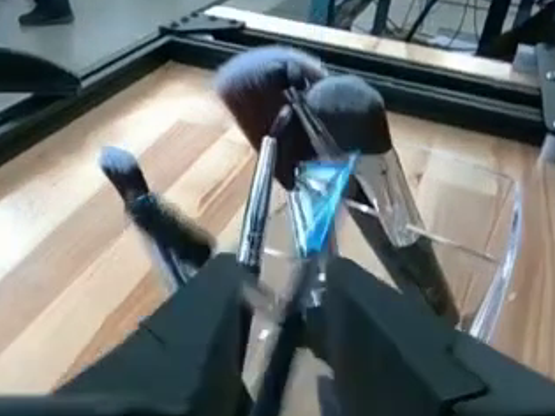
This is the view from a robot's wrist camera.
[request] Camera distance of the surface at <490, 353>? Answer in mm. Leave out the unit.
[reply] 72
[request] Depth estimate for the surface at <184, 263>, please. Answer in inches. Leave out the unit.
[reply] 5
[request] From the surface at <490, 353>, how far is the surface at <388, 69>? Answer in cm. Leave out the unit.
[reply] 44
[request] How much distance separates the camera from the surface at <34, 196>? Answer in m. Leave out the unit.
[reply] 0.30
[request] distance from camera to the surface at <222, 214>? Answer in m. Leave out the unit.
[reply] 0.31
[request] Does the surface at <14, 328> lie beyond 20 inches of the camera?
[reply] No.
